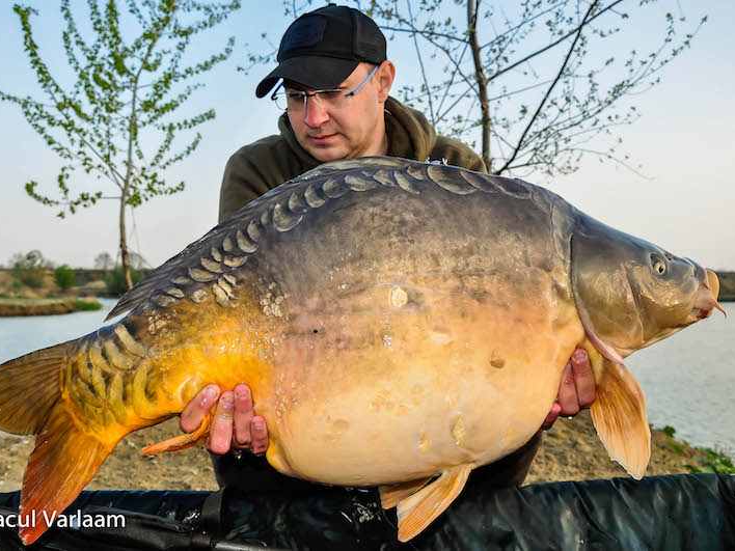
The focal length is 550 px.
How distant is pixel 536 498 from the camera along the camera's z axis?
4.58 ft

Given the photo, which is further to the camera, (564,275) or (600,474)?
(600,474)

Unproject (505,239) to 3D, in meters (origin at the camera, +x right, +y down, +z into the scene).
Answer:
(0.25, -0.07, 1.01)

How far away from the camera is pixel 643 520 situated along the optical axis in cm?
139

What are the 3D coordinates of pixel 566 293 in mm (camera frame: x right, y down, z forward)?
(373, 33, 1031)

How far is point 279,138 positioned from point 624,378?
5.44ft

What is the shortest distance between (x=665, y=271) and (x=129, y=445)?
9.55 ft

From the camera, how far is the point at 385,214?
101cm

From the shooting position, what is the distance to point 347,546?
1.35 meters

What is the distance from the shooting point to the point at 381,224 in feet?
3.29

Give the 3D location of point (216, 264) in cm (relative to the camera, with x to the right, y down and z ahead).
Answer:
(-29, -2, 103)

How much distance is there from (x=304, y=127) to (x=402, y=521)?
128 cm

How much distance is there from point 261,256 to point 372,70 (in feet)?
3.52

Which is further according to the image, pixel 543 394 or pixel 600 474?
pixel 600 474

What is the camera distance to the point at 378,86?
1911 millimetres

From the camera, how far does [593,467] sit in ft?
9.69

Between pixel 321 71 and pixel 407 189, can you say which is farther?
pixel 321 71

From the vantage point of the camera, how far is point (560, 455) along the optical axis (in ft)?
10.2

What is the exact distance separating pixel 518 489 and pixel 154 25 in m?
5.25

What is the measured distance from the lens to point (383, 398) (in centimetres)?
95

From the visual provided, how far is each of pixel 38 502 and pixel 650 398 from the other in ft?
16.6

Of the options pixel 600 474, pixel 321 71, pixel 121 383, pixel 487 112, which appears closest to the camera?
pixel 121 383

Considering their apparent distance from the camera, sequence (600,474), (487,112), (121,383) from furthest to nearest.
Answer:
1. (487,112)
2. (600,474)
3. (121,383)
